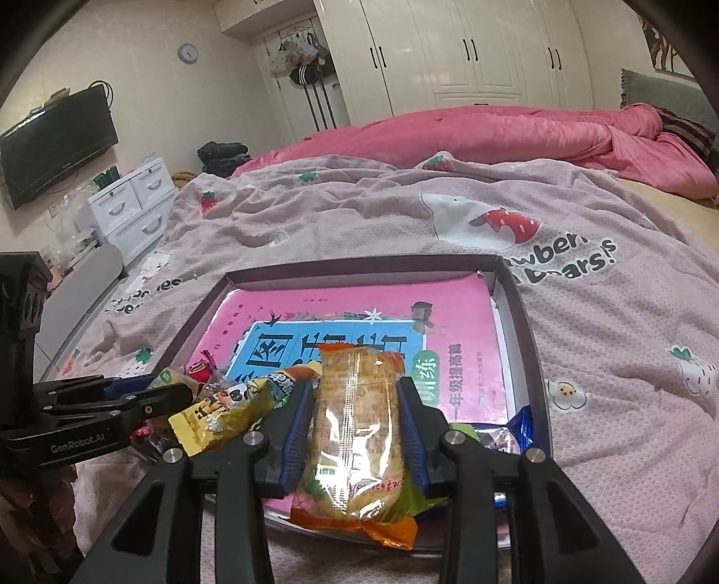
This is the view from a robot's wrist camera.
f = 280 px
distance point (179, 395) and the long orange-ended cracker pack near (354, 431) 13.1 cm
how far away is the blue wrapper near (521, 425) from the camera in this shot 12.2 cm
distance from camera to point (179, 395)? 15.4 cm
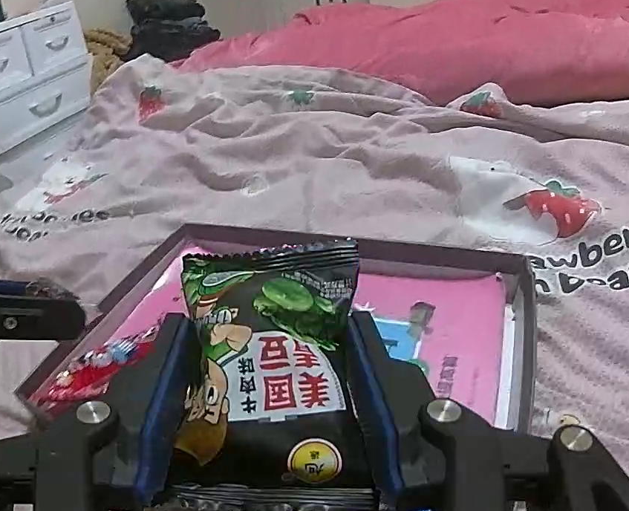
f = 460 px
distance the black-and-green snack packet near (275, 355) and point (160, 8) 228.1 cm
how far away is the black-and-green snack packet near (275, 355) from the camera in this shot 9.7 cm
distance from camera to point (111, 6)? 182.9 cm
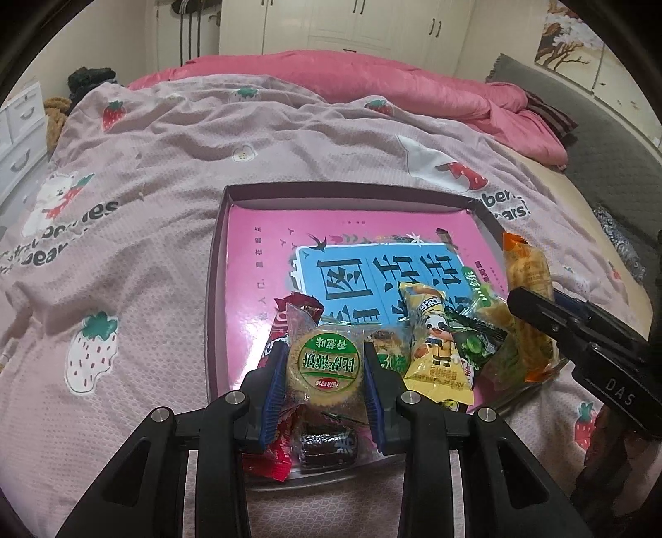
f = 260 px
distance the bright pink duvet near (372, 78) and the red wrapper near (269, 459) 72.4 cm
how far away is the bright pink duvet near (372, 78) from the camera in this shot 48.2 cm
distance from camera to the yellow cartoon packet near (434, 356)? 11.6 cm
